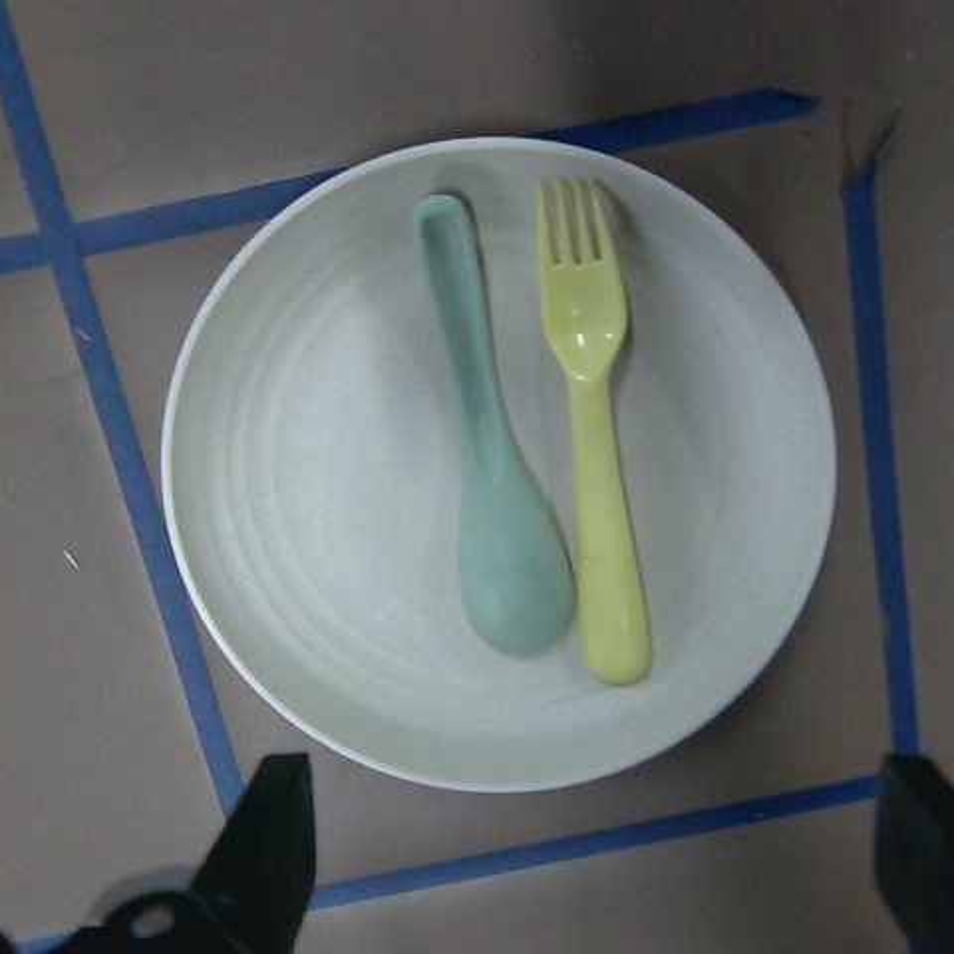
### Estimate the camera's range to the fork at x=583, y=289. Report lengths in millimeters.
Around 273 millimeters.

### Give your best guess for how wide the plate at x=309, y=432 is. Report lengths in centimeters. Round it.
Around 20 centimeters.

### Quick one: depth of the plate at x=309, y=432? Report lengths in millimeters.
Around 295 millimeters.

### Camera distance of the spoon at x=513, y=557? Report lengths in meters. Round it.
Around 0.31 meters.

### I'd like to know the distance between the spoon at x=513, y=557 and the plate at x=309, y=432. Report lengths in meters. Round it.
Around 0.08 meters.

